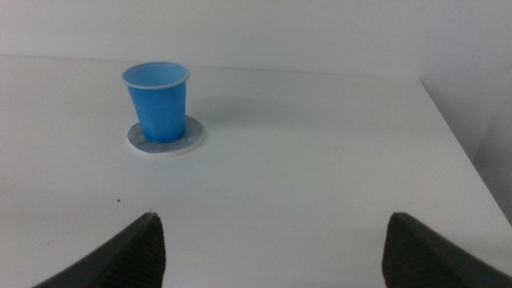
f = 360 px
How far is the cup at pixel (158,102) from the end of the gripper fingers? 11.2 inches
